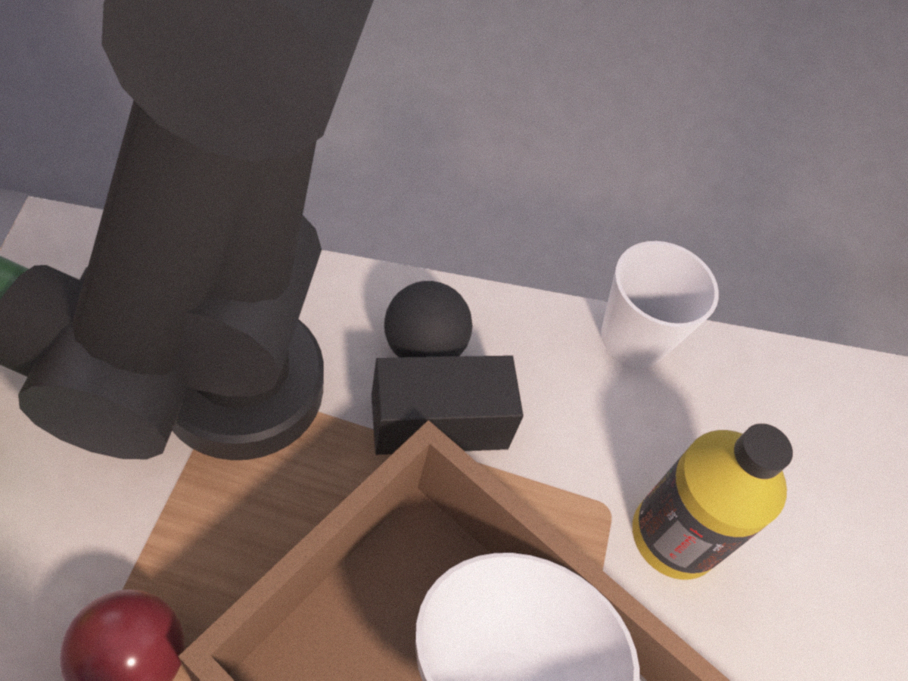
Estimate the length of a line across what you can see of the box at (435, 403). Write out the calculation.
Actual size ≈ 10.2 cm
Opposite edges: (372, 406), (520, 401)
Size in pixels = √((520 - 372)² + (406 - 401)²) = 148 px
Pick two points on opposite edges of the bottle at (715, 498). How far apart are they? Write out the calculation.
Actual size ≈ 6.3 cm
Opposite edges: (677, 460), (753, 536)
Size in pixels = √((753 - 677)² + (536 - 460)²) = 107 px
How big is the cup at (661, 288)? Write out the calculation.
Actual size ≈ 9.8 cm
Opposite edges: (603, 341), (697, 257)
Size in pixels = √((697 - 603)² + (341 - 257)²) = 126 px
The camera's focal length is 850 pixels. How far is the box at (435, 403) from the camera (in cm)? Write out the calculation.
Depth = focal length × actual size / size in pixels = 850 × 10.2 / 148 = 58.6 cm
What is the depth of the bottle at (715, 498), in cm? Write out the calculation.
Depth = focal length × actual size / size in pixels = 850 × 6.3 / 107 = 50.0 cm
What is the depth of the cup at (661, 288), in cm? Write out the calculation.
Depth = focal length × actual size / size in pixels = 850 × 9.8 / 126 = 66.1 cm
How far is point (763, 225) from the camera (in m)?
2.144
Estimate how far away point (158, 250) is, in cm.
41.4
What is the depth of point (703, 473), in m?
0.517
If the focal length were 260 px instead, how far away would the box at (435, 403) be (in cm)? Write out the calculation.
Depth = focal length × actual size / size in pixels = 260 × 10.2 / 148 = 17.9 cm
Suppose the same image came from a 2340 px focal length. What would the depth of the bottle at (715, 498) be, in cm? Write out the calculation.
Depth = focal length × actual size / size in pixels = 2340 × 6.3 / 107 = 137.8 cm
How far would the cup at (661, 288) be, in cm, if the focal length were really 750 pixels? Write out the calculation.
Depth = focal length × actual size / size in pixels = 750 × 9.8 / 126 = 58.3 cm
